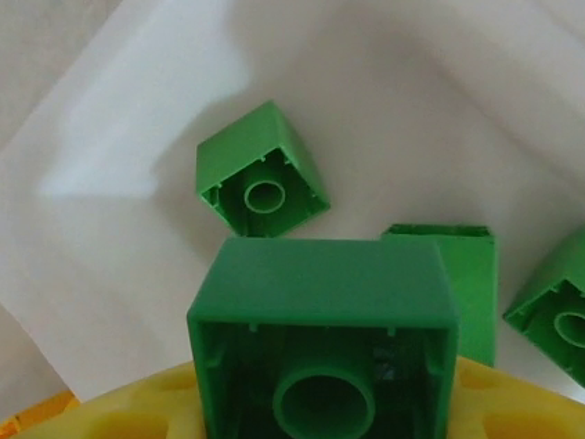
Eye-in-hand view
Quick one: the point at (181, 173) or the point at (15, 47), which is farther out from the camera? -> The point at (15, 47) is further.
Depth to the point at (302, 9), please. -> 16.1 cm from the camera.
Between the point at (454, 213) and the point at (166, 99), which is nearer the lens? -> Pretty sure it's the point at (166, 99).
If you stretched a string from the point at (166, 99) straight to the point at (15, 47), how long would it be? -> Best guess: 12.1 cm.
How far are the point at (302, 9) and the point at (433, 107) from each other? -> Straight line: 5.3 cm.
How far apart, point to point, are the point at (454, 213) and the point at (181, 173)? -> That's roughly 9.5 cm.
